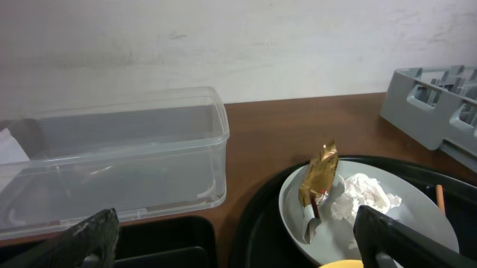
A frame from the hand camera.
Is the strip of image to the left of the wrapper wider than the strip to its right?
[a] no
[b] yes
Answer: [b]
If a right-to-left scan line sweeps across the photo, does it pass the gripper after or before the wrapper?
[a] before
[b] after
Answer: [b]
